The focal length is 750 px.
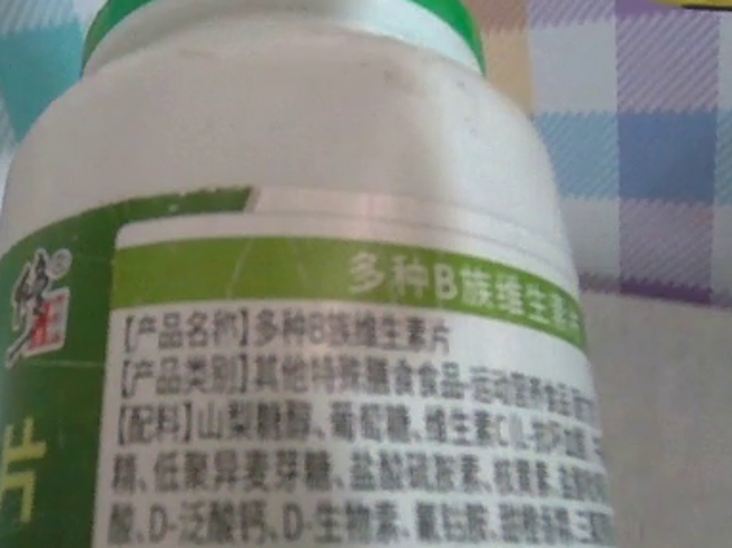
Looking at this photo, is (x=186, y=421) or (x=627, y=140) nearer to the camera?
(x=186, y=421)

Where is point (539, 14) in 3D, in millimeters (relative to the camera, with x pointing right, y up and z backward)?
(170, 256, -771)

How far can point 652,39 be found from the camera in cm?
71.7

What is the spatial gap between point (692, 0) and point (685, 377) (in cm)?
47.7

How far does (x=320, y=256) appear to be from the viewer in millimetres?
43

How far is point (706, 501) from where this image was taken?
48.0 centimetres

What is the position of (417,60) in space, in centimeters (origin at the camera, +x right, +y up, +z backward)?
(0.3, 1.4, -5.1)

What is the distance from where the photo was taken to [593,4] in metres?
0.736

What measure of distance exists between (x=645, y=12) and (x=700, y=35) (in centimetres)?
5.3

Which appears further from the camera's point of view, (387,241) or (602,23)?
(602,23)

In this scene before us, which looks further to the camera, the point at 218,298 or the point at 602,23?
the point at 602,23

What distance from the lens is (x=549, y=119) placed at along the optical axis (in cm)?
80.7

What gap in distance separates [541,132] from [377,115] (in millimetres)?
803

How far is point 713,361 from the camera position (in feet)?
2.057

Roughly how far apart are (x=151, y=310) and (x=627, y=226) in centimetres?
80.7

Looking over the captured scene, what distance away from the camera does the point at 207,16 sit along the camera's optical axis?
5.2 centimetres

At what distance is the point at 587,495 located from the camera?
4.9cm

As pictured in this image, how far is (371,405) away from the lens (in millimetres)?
40

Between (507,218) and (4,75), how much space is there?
0.632 metres

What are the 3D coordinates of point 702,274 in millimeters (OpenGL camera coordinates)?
(327, -1, -771)

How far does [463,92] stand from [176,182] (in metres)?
0.021
